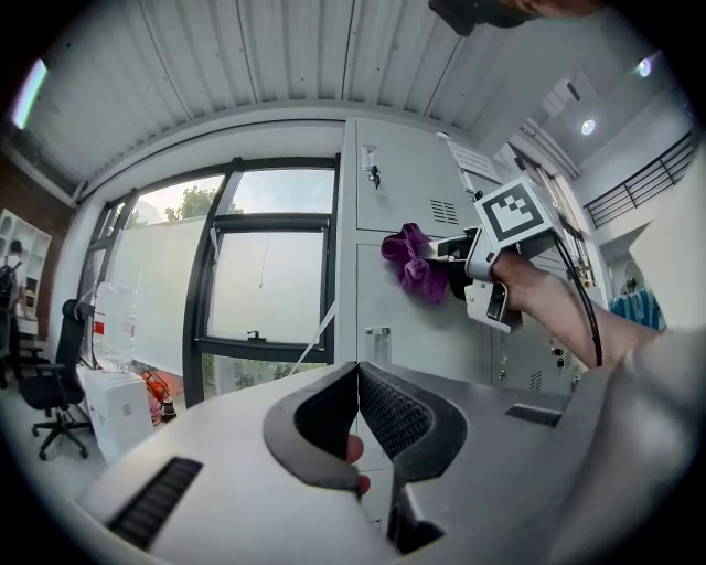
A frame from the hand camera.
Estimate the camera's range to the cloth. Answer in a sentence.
The depth is 251 mm.
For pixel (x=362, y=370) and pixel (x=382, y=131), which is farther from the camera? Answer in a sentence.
That would be pixel (x=382, y=131).
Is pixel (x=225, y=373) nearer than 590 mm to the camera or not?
No.
